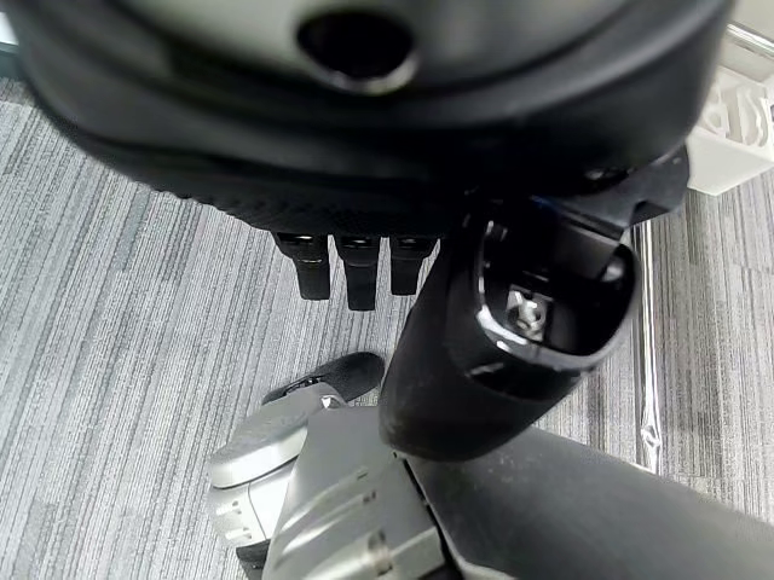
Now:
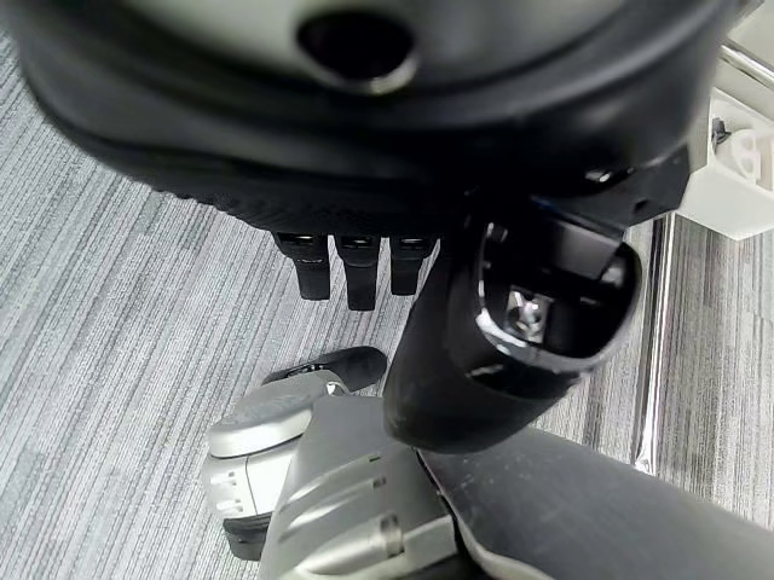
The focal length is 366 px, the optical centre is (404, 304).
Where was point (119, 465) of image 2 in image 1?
[130, 505]
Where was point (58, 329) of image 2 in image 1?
[50, 378]
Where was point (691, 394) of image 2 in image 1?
[688, 354]
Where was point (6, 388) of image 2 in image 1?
[6, 444]
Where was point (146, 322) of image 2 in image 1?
[137, 358]
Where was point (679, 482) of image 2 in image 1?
[687, 442]
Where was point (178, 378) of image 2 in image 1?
[177, 411]
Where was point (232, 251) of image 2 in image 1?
[214, 276]
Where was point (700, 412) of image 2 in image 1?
[700, 370]
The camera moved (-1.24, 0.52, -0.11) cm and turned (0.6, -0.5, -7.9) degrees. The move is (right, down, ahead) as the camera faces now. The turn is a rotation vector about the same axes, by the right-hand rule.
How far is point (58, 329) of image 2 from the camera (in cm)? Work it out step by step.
In image 1: (50, 378)
Lens distortion: small
Without the rotation = (50, 378) rotated by (-0.6, 0.5, 7.9) degrees = (49, 332)
Shift in x = 49 − 58 = -9 px, too small to triangulate
Estimated depth ≈ 48.5 cm
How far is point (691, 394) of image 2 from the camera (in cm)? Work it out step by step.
In image 1: (688, 354)
Lens distortion: small
Without the rotation = (688, 354) rotated by (-0.6, 0.5, 7.9) degrees = (684, 397)
Shift in x = 684 − 691 = -7 px, too small to triangulate
Estimated depth ≈ 67.8 cm
